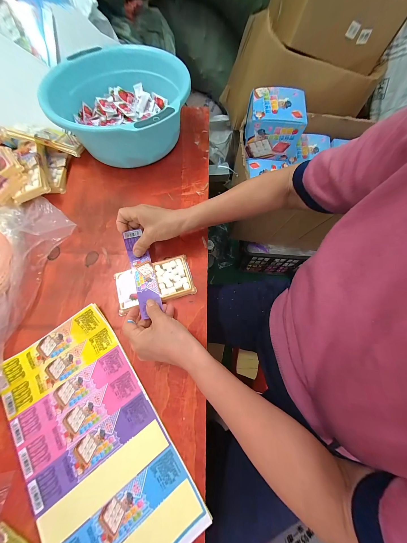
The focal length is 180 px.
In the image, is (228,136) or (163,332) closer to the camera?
(163,332)

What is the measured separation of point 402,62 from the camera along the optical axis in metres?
0.67

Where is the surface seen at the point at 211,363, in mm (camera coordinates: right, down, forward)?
(9, 116, 222)

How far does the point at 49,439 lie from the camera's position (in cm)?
23.9

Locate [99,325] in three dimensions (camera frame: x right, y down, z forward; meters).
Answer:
(-0.178, 0.093, 0.297)

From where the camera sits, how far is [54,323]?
301 mm

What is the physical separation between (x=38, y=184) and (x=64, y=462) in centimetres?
47.9

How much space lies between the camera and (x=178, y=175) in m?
0.43

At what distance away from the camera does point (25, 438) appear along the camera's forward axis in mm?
237

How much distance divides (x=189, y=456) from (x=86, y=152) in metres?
0.63

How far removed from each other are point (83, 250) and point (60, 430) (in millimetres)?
288

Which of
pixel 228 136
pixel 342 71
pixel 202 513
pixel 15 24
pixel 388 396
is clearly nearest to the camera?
pixel 388 396

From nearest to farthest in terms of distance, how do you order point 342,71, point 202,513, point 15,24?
point 202,513 → point 15,24 → point 342,71

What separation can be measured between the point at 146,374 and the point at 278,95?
2.706 feet

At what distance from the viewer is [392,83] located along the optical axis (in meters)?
0.72

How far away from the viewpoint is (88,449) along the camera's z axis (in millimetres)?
237

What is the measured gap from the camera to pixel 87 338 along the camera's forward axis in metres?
0.29

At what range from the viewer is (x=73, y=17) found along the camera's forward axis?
423 millimetres

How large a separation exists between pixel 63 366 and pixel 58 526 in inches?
6.96

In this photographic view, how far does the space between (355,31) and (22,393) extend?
125.8 centimetres

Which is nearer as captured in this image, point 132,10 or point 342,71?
point 132,10

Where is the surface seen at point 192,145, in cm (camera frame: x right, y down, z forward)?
(-2.9, -32.3, 45.9)

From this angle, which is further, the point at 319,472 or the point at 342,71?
the point at 342,71
